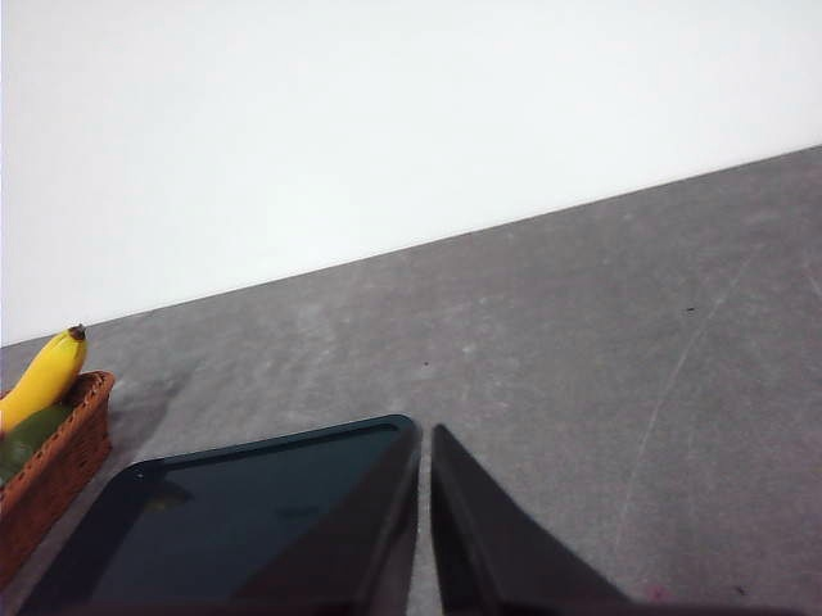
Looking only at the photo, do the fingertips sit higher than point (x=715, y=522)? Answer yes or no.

Yes.

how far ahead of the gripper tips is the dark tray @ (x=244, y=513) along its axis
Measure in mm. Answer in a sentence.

The fingertips would draw level with the dark tray @ (x=244, y=513) after a forward move of 224 millimetres.

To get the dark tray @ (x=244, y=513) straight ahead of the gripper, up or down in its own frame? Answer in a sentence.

In gripper coordinates, pointing straight at the dark tray @ (x=244, y=513) requires the gripper to move down.

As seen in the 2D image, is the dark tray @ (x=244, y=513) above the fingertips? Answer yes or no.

No.

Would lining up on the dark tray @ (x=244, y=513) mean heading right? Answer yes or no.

no

